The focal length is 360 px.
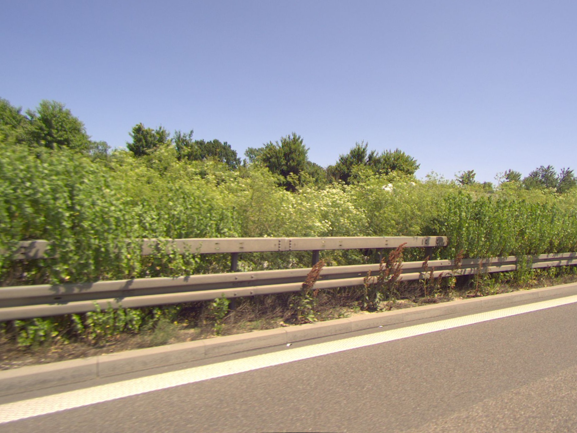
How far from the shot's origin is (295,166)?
3490 centimetres

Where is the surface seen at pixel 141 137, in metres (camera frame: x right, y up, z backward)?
(-12.40, 6.43, -30.67)

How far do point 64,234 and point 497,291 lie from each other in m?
7.49

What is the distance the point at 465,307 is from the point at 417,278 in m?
0.90

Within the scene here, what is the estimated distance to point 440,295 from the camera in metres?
6.33

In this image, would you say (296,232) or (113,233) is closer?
(113,233)

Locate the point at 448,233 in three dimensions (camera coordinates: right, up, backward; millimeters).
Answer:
(3086, -320, -6732)

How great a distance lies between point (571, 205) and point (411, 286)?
6661 mm

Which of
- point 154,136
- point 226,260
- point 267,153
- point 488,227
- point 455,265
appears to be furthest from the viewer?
point 267,153

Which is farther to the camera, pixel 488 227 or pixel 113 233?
pixel 488 227

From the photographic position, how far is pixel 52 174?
3820mm

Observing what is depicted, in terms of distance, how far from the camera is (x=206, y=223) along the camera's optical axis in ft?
16.1

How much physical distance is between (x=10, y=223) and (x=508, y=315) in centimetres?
687

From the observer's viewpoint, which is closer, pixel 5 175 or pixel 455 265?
pixel 5 175

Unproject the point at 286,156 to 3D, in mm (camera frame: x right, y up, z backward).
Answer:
(-123, 5830, -36032)

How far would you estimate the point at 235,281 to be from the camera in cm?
460

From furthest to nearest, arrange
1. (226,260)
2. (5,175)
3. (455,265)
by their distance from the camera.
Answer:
(455,265) → (226,260) → (5,175)

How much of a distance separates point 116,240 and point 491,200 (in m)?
8.06

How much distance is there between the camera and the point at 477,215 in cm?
740

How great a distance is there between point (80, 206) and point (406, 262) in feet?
16.0

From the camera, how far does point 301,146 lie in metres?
36.9

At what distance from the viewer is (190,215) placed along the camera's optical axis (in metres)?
4.75

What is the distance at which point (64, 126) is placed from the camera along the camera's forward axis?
2565 centimetres
